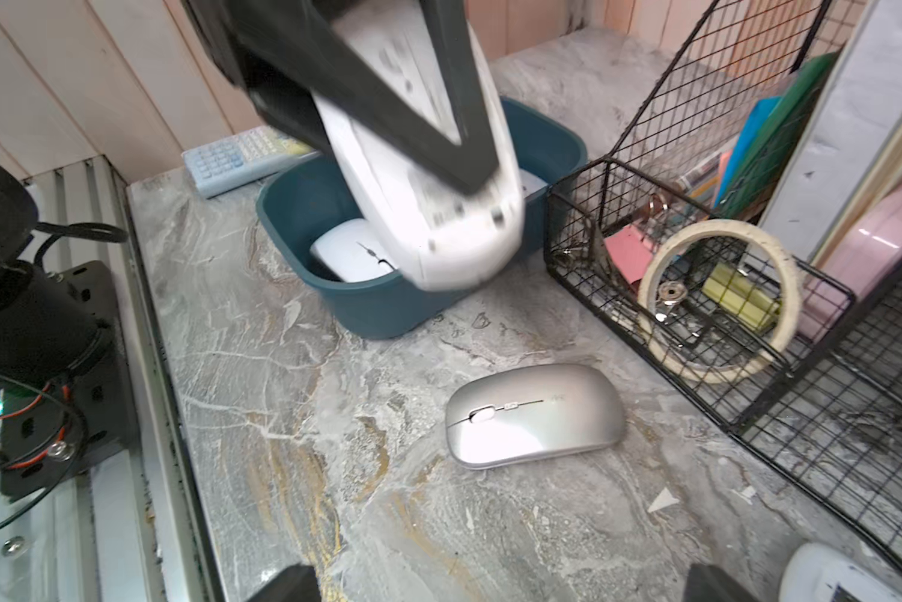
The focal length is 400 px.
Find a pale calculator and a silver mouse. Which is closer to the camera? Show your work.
Pale calculator: pixel (232, 155), depth ≈ 43.8 cm
Silver mouse: pixel (535, 414), depth ≈ 24.2 cm
Compare the depths: 24.2 < 43.8
Answer: silver mouse
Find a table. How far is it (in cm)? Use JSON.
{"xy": [387, 563], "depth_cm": 22.2}
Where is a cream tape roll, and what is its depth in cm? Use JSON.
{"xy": [717, 227], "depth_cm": 24.5}
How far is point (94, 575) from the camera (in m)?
0.224
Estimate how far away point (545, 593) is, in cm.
21.1
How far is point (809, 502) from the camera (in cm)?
23.2
